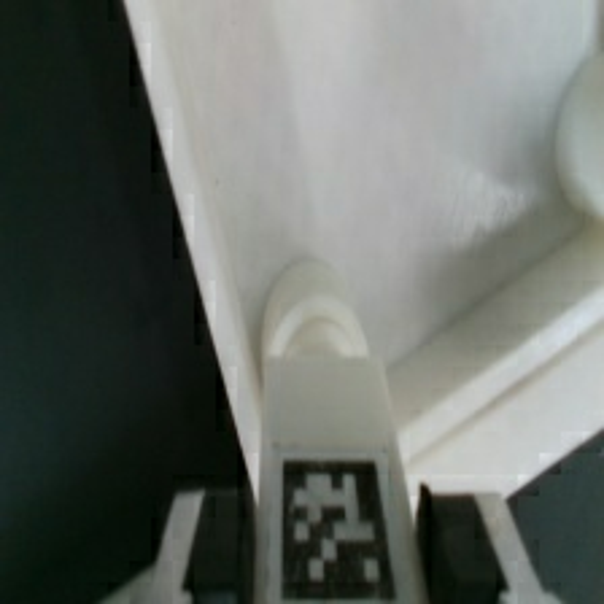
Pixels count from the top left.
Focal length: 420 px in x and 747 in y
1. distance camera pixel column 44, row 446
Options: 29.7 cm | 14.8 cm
14.8 cm
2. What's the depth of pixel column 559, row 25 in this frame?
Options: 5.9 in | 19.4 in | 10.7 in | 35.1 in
5.9 in
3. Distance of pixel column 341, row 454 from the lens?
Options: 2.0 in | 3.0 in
3.0 in
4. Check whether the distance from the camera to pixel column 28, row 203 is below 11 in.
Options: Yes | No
Yes
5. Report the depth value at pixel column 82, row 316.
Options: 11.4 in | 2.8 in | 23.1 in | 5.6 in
5.6 in
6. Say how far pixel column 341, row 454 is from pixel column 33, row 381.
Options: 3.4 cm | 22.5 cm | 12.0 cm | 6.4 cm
12.0 cm
